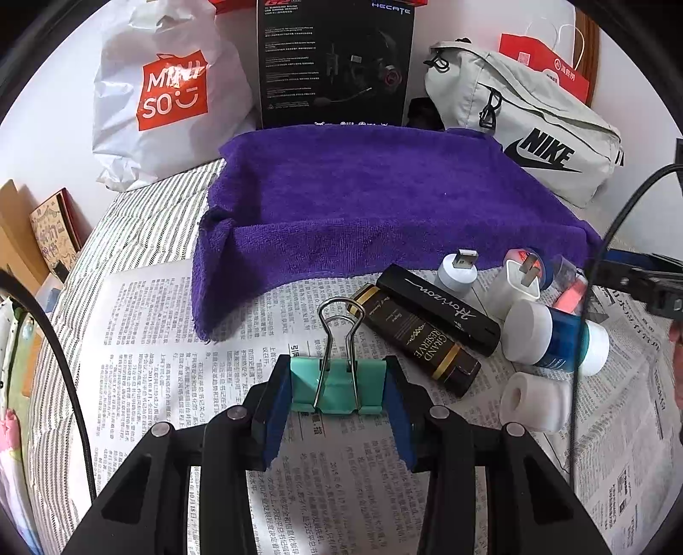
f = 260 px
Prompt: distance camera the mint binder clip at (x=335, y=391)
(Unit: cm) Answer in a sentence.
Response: In this image, the depth of the mint binder clip at (x=335, y=391) is roughly 11 centimetres.

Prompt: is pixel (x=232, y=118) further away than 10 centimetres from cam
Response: yes

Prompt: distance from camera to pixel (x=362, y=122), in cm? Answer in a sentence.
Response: The depth of pixel (x=362, y=122) is 32 centimetres.

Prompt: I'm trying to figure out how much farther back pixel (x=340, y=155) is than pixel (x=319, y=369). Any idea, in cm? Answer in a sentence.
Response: The additional distance from the camera to pixel (x=340, y=155), beyond pixel (x=319, y=369), is 16 centimetres.

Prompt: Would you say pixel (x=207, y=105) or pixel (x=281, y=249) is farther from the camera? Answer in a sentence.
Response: From the camera's viewpoint, the farther of pixel (x=207, y=105) and pixel (x=281, y=249) is pixel (x=207, y=105).

